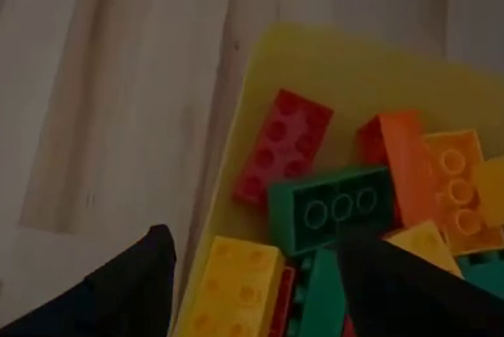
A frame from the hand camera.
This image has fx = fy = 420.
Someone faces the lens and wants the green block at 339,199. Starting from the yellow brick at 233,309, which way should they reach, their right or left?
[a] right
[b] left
b
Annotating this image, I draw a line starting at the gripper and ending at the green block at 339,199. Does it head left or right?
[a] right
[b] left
a
